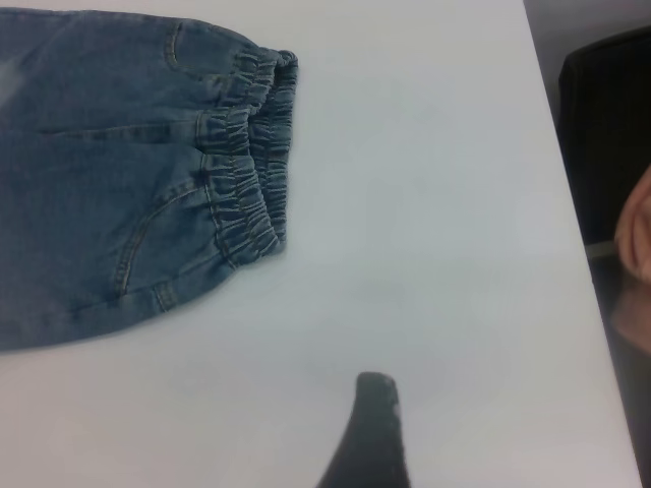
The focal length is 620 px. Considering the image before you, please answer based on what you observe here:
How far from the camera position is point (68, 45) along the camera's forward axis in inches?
24.20

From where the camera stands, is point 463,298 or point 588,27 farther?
point 588,27

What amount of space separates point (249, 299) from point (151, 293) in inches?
2.95

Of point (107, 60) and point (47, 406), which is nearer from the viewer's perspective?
point (47, 406)

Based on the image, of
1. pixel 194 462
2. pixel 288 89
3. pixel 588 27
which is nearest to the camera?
pixel 194 462

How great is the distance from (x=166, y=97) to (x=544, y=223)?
0.35 meters

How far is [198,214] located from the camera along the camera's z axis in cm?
51.1

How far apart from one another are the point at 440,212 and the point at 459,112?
0.12m

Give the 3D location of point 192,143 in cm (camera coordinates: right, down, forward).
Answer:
(-11.3, -9.4, 55.1)

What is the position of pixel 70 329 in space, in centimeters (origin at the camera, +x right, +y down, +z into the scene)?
(-18.5, 6.0, 46.4)

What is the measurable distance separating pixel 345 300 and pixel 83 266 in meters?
0.21

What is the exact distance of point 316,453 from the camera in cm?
41.8

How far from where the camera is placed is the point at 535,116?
57.6cm

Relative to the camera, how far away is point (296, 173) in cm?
54.4

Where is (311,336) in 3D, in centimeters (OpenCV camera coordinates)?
(-0.6, 6.5, 46.3)

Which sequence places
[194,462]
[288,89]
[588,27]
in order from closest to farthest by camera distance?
[194,462]
[288,89]
[588,27]

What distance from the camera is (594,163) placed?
0.79 metres

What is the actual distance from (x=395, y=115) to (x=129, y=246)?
0.27 m

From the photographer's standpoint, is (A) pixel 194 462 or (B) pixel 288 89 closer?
(A) pixel 194 462

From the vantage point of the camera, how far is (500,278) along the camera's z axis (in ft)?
1.59

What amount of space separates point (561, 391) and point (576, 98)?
1.449 ft

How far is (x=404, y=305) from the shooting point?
47.4 centimetres

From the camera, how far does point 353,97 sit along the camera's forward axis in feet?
1.94
